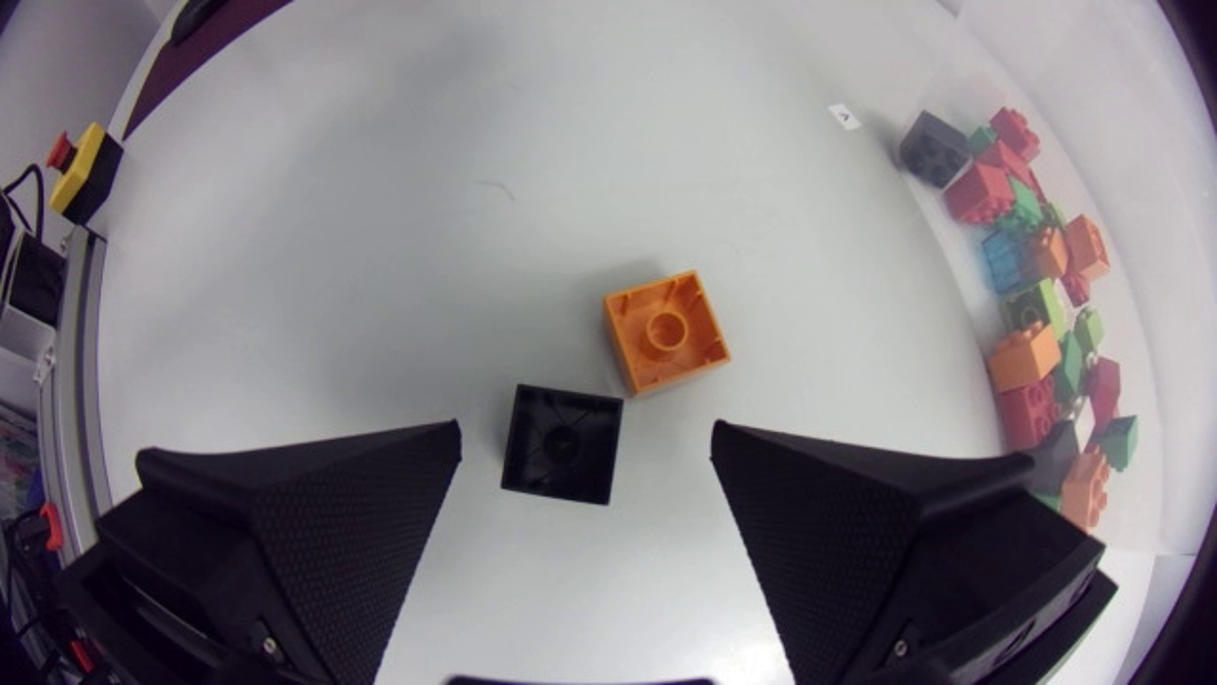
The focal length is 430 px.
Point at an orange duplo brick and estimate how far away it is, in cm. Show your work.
Location: (660, 322)
Endpoints: (648, 284), (681, 378)
Apparent size = √((681 − 648)² + (378 − 284)²) = 100 px
Real size ≈ 3.2 cm
Distance = focal length × real size ÷ apparent size = 430 × 3.2 ÷ 100 = 13.8 cm
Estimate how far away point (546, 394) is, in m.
0.125
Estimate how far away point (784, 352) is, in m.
0.151
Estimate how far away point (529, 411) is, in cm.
12.7
